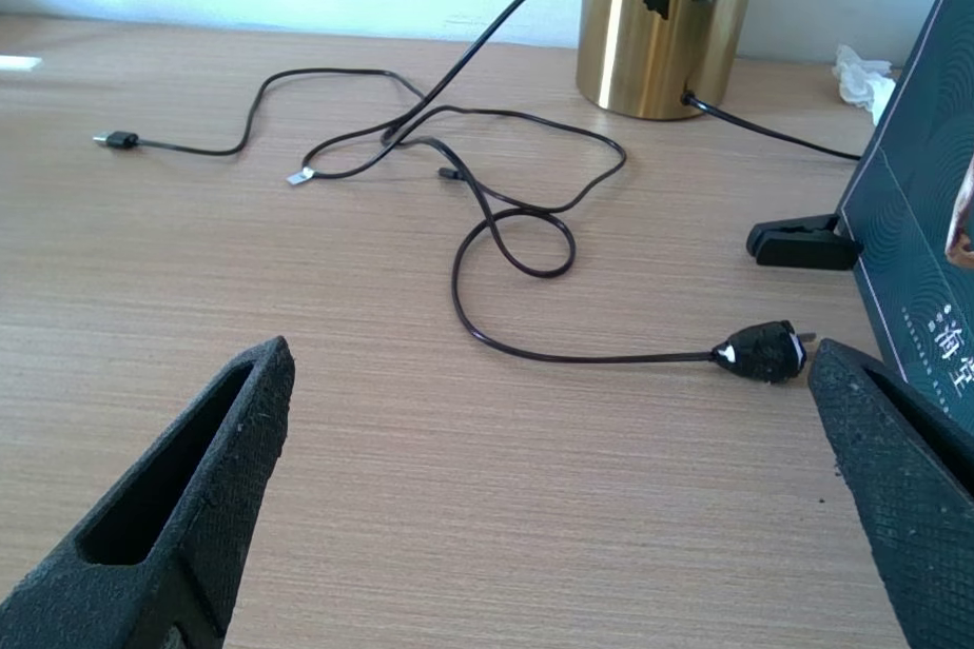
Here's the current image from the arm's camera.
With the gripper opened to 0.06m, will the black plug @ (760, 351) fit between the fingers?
Yes
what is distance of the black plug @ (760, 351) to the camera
32.7cm
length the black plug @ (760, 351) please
4.3cm
